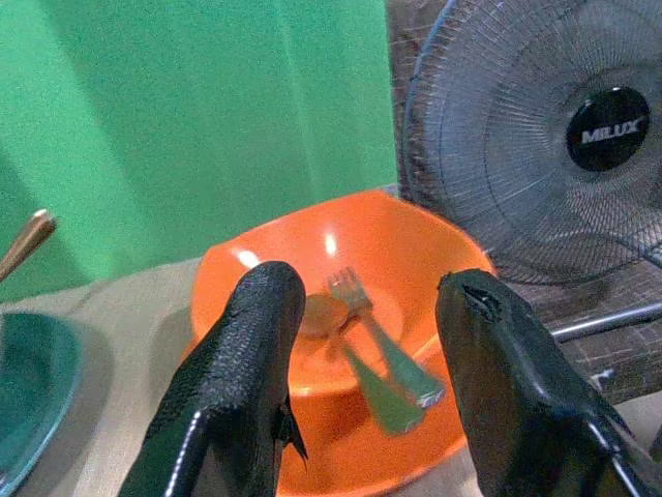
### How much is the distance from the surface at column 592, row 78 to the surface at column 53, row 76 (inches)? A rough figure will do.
21 inches

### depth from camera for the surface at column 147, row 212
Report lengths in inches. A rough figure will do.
16 inches

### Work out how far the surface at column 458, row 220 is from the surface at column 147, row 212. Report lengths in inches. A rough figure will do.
15 inches

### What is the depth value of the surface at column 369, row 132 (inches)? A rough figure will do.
16 inches

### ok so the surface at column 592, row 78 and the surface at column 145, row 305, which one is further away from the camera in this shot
The surface at column 592, row 78

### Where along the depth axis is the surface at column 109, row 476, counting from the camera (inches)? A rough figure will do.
10 inches

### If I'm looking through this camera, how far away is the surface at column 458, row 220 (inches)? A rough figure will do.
22 inches

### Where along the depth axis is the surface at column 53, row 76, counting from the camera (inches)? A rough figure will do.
13 inches

